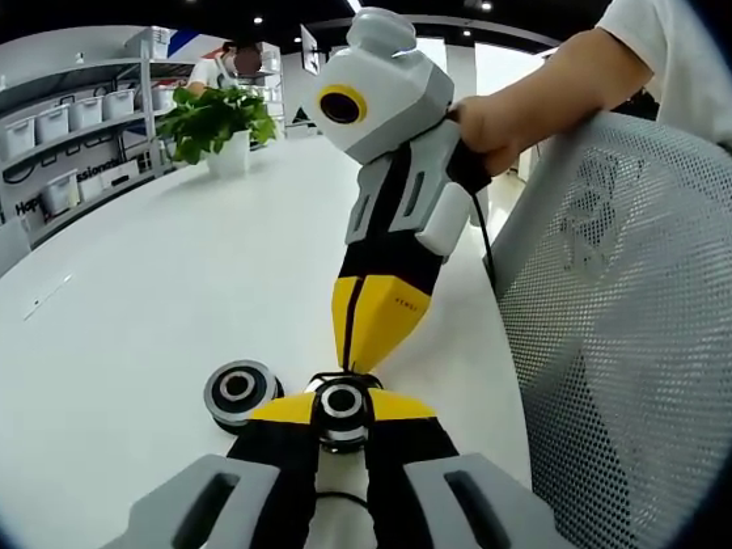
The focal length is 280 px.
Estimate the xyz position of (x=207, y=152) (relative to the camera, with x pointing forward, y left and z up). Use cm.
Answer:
(63.4, 44.5, 34.3)

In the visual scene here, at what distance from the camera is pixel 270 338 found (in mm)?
184

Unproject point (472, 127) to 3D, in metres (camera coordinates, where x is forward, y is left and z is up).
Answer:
(0.146, -0.067, 0.091)

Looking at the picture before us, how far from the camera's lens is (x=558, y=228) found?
0.614 ft

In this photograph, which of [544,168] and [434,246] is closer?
[434,246]

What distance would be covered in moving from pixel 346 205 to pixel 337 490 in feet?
1.25

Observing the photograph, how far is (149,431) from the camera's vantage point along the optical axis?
0.11m

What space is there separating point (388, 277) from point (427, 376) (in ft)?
0.25

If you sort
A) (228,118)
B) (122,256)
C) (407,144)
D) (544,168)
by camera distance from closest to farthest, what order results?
1. (407,144)
2. (544,168)
3. (122,256)
4. (228,118)

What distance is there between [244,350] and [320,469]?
3.91 inches

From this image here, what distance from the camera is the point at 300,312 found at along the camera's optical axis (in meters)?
0.21

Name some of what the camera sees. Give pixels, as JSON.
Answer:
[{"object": "black ring", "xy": [376, 537]}]

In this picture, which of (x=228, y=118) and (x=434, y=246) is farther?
(x=228, y=118)

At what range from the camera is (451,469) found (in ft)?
0.18

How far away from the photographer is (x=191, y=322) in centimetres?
19.2

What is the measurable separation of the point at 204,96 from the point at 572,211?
84.7 centimetres

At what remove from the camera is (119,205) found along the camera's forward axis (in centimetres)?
61.5

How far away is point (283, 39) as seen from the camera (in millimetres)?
3741
